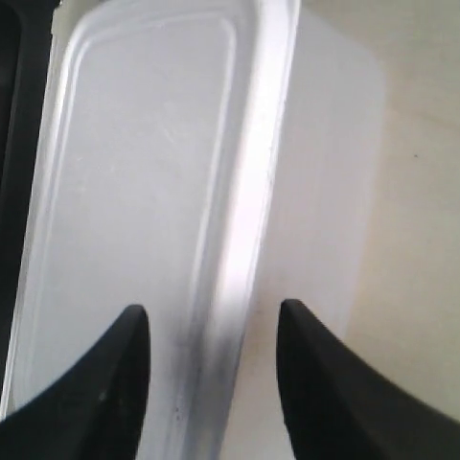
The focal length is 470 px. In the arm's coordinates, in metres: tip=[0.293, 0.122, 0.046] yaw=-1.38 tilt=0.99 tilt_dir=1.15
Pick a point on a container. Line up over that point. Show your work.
Container: pixel (138, 172)
Going straight down, the gripper lands at: (210, 335)
Error right in the image ≈ -0.034 m
Error up in the image ≈ 0.048 m
Image right, in the arm's axes = (cos(yaw), sin(yaw)) = (cos(-1.38), sin(-1.38)) = (0.190, -0.982)
Image up, in the arm's axes = (-sin(yaw), cos(yaw)) = (0.982, 0.190)
Move = error right × image right + error up × image up = -0.034 × (0.190, -0.982) + 0.048 × (0.982, 0.190) = (0.041, 0.043) m
Target = tip + move = (0.293, 0.122) + (0.041, 0.043) = (0.334, 0.165) m
Length of the move = √(0.041² + 0.043²) = 0.059 m
Already lined up (within 0.02 m)? 0.059 ≥ 0.02, so no
